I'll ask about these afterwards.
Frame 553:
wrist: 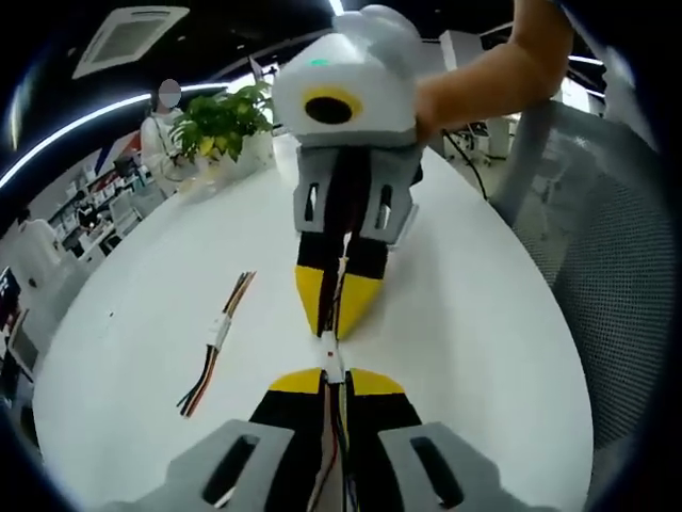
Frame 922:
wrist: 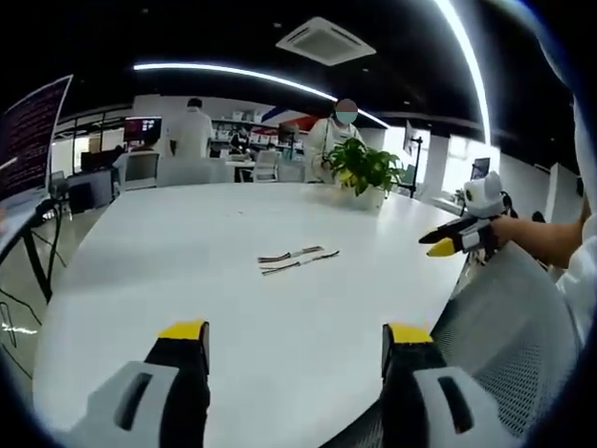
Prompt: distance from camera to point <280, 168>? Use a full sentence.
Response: The distance between the camera and point <280, 168> comes out to 324.8 centimeters.

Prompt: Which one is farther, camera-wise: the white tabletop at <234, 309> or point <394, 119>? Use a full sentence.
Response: Of the two, the white tabletop at <234, 309> and point <394, 119>, the farther is point <394, 119>.

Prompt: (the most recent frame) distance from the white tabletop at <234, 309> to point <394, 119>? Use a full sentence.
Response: distance from the white tabletop at <234, 309> to point <394, 119> is roughly 653.2 centimeters

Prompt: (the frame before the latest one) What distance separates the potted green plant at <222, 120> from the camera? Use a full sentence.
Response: The potted green plant at <222, 120> is at a depth of 47.4 centimeters.

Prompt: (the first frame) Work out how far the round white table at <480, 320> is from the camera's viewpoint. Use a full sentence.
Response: From the lens, the round white table at <480, 320> is about 13.4 centimeters away.

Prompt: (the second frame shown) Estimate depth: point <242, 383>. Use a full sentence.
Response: Judging by eye, point <242, 383> is 14.5 centimeters from the camera.

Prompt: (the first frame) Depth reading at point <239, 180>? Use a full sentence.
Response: Measured from the camera, point <239, 180> is 60.2 centimeters away.

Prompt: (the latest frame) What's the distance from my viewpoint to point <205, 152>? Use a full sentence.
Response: Point <205, 152> sits 233.4 centimeters from the camera.

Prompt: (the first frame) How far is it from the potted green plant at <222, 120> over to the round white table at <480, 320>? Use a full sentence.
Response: The 3D distance between the potted green plant at <222, 120> and the round white table at <480, 320> comes to 70.4 centimeters.

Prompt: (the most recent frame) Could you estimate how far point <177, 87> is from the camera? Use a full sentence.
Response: The range from the camera to point <177, 87> is 371.5 centimeters.

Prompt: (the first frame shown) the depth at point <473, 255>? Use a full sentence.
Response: The estimated depth of point <473, 255> from the camera is 18.2 centimeters.

